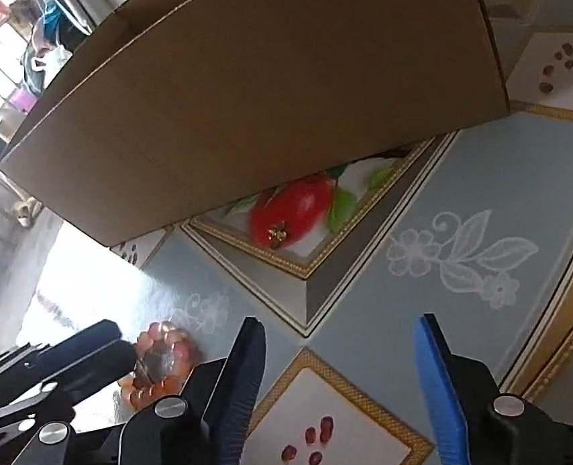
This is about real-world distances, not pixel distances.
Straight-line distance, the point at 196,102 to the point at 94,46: 24.2 cm.
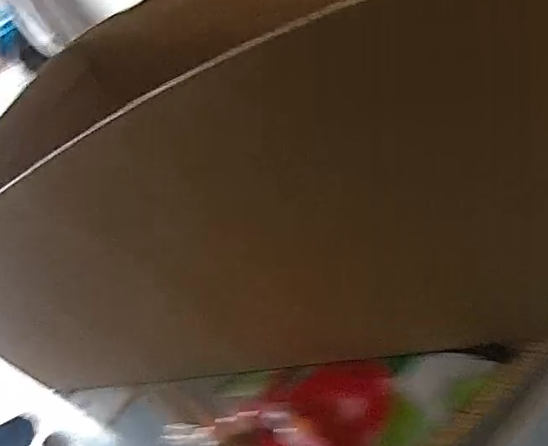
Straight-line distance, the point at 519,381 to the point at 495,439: 1.7 cm.
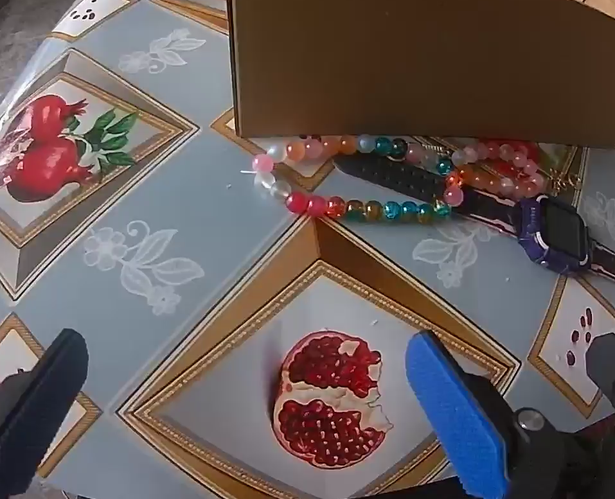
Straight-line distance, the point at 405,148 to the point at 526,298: 10.3 cm.
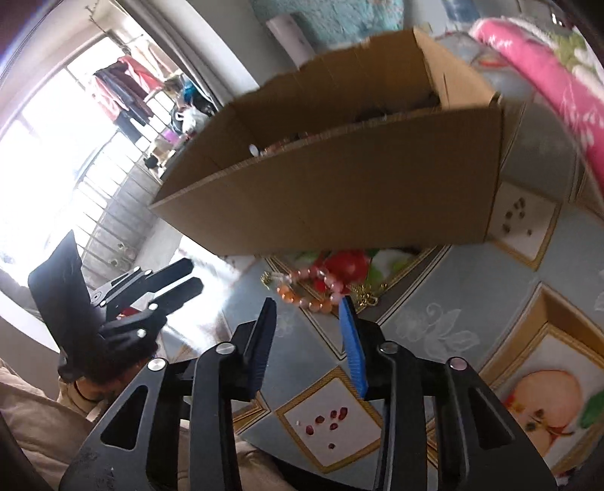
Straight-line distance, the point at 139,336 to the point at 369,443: 17.3 cm.
